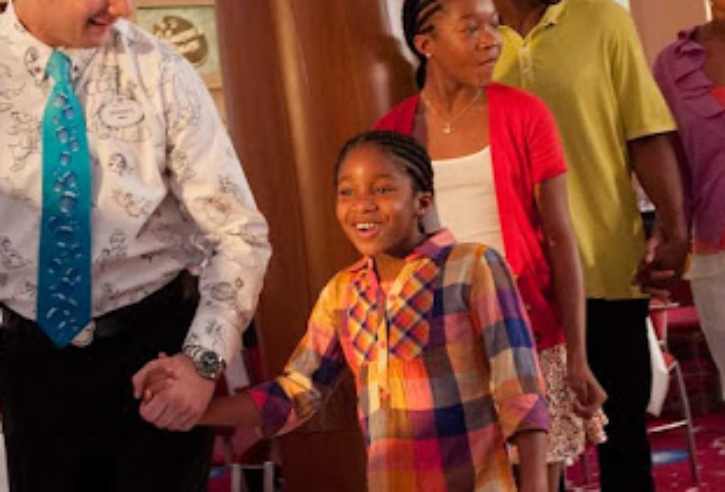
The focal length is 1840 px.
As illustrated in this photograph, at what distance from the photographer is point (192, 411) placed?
2.85 metres

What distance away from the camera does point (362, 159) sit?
298 cm

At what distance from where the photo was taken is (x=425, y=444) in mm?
2916

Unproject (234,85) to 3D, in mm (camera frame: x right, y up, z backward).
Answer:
(-323, 406, -4648)

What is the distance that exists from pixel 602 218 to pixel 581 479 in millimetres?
3314

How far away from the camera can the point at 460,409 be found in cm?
294

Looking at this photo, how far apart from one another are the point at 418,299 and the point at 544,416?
0.89 ft

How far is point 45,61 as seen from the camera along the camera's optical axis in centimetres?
307

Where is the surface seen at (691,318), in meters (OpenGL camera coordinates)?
(1.45, -0.32, -8.09)

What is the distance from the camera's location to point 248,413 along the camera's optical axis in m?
2.92

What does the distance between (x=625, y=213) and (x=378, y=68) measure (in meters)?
0.73

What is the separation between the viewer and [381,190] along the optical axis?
2970 millimetres

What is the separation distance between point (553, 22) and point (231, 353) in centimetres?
151

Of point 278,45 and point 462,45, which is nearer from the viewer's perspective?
point 462,45

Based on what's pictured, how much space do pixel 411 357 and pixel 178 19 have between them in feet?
38.0

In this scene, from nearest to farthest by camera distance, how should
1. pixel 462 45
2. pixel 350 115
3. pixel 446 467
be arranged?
pixel 446 467 < pixel 462 45 < pixel 350 115

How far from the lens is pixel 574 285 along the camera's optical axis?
11.9 ft

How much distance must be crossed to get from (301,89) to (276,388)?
162cm

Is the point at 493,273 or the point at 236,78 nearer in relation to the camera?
the point at 493,273

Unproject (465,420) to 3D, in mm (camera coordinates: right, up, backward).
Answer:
(164, -279, -2939)

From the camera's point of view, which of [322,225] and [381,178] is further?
[322,225]

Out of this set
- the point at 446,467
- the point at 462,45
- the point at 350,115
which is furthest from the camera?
the point at 350,115

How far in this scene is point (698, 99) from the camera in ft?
13.8
